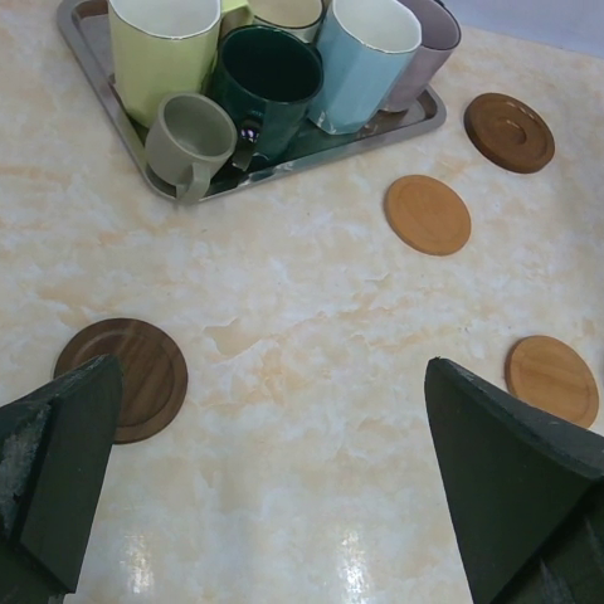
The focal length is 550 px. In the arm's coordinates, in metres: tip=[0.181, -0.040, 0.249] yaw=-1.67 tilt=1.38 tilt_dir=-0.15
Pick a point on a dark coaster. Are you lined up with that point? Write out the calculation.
Dark coaster: at (125, 339)
Spot straight below the gripper: (175, 504)
Error right in the image ≈ -0.046 m
Error up in the image ≈ 0.109 m
Image right, in the arm's axes = (cos(yaw), sin(yaw)) = (cos(-1.67), sin(-1.67)) = (-0.099, -0.995)
Image up, in the arm's axes = (-sin(yaw), cos(yaw)) = (0.995, -0.099)
Move = error right * image right + error up * image up = -0.046 * (-0.099, -0.995) + 0.109 * (0.995, -0.099) = (0.113, 0.035) m
New position = tip + move = (0.181, -0.040) + (0.113, 0.035) = (0.294, -0.005) m
Length of the move = sqrt(0.113^2 + 0.035^2) = 0.118 m
Lined up (within 0.02 m)? 0.118 >= 0.02, so no
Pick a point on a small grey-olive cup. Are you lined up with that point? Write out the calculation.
Small grey-olive cup: at (184, 156)
Spot straight below the gripper: (175, 504)
Error right in the image ≈ -0.021 m
Error up in the image ≈ 0.236 m
Image right, in the arm's axes = (cos(yaw), sin(yaw)) = (cos(-1.67), sin(-1.67)) = (-0.099, -0.995)
Image up, in the arm's axes = (-sin(yaw), cos(yaw)) = (0.995, -0.099)
Move = error right * image right + error up * image up = -0.021 * (-0.099, -0.995) + 0.236 * (0.995, -0.099) = (0.237, -0.002) m
New position = tip + move = (0.181, -0.040) + (0.237, -0.002) = (0.418, -0.042) m
Length of the move = sqrt(0.237^2 + (-0.002)^2) = 0.237 m
Lined up (within 0.02 m)? 0.237 >= 0.02, so no
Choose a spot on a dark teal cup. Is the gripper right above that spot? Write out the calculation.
Dark teal cup: at (281, 81)
Spot straight below the gripper: (175, 504)
Error right in the image ≈ 0.054 m
Error up in the image ≈ 0.346 m
Image right, in the arm's axes = (cos(yaw), sin(yaw)) = (cos(-1.67), sin(-1.67)) = (-0.099, -0.995)
Image up, in the arm's axes = (-sin(yaw), cos(yaw)) = (0.995, -0.099)
Move = error right * image right + error up * image up = 0.054 * (-0.099, -0.995) + 0.346 * (0.995, -0.099) = (0.339, -0.088) m
New position = tip + move = (0.181, -0.040) + (0.339, -0.088) = (0.520, -0.128) m
Length of the move = sqrt(0.339^2 + (-0.088)^2) = 0.350 m
Lined up (within 0.02 m)? 0.350 >= 0.02, so no
